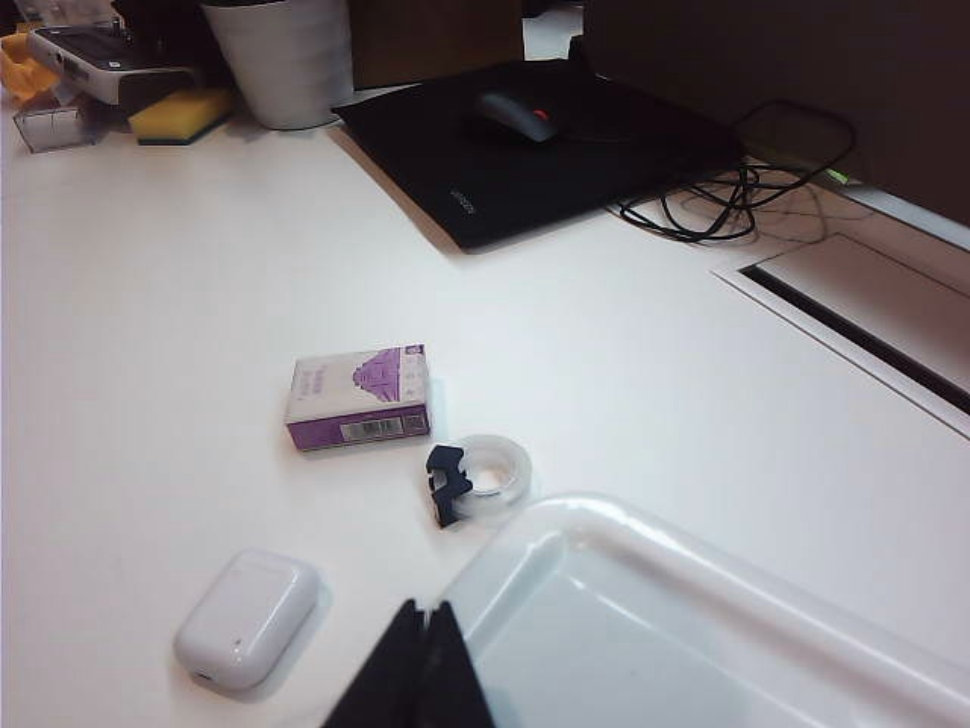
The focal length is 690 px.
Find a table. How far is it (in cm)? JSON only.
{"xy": [184, 273], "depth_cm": 54.3}
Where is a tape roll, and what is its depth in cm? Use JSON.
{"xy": [482, 470], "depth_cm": 34.0}
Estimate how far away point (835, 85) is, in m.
0.50
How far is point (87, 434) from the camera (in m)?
0.40
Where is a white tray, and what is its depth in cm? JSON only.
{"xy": [681, 637], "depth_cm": 26.7}
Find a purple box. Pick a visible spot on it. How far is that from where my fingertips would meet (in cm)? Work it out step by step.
Where the fingertips would meet: pixel (429, 630), depth ≈ 9.6 cm
Purple box: pixel (358, 398), depth ≈ 36.3 cm
Forward = object depth - fingertip depth = 36.3 - 9.6 = 26.7 cm
Right of the fingertips ≈ -6.2 cm
Down from the fingertips ≈ -1.8 cm
Total distance = √(forward² + right² + down²) = √(26.7² + (-6.2)² + (-1.8)²) = 27.5 cm
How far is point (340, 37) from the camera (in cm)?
75.4
